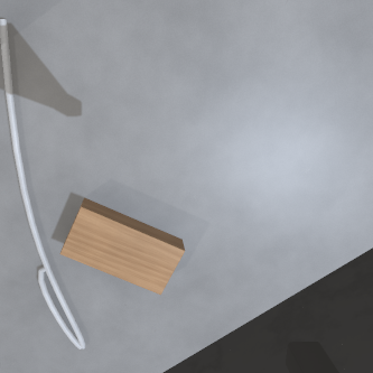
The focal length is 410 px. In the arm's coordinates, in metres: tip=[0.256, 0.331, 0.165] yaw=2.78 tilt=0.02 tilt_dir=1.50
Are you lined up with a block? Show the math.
Block: at (122, 247)
Spot straight below the gripper: (138, 177)
Offset right in the image ≈ -0.013 m
Offset up in the image ≈ -0.049 m
Image right, in the arm's axes = (cos(yaw), sin(yaw)) = (cos(2.78), sin(2.78)) = (-0.935, 0.354)
Image up, in the arm's axes = (-sin(yaw), cos(yaw)) = (-0.354, -0.935)
Move = offset right × image right + offset up × image up = -0.013 × (-0.935, 0.354) + (-0.049) × (-0.354, -0.935) = (0.030, 0.041) m
New position = tip + move = (0.256, 0.331) + (0.030, 0.041) = (0.286, 0.372) m
Length of the move = √(0.030² + 0.041²) = 0.051 m
Lined up (within 0.02 m)? 0.051 ≥ 0.02, so no
